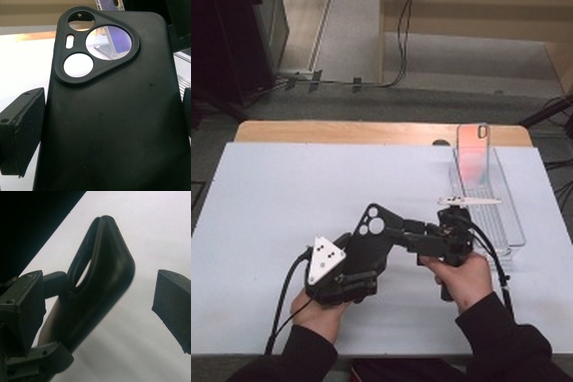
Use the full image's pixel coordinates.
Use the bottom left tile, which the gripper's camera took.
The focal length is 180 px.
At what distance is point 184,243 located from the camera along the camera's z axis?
0.818ft

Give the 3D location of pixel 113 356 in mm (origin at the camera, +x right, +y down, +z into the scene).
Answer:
(21, 85, 219)

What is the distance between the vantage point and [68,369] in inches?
9.62

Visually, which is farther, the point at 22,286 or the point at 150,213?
the point at 150,213

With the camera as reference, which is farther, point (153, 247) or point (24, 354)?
point (153, 247)

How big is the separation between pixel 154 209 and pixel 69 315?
0.275m

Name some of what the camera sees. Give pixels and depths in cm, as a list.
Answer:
- case (98, 298): 10.1 cm

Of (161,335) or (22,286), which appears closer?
(22,286)

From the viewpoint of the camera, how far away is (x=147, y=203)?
1.120 feet

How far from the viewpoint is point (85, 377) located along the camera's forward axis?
22.4 centimetres

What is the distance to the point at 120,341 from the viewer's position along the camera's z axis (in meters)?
0.225

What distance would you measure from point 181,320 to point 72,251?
34.1 centimetres

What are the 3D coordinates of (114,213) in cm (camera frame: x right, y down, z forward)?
(4.1, -15.5, 38.6)

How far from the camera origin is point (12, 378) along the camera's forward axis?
112mm

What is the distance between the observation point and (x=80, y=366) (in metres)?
0.236

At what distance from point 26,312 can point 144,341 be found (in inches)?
6.49

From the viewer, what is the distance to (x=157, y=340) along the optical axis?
0.202m

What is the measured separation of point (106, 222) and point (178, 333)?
0.267 ft
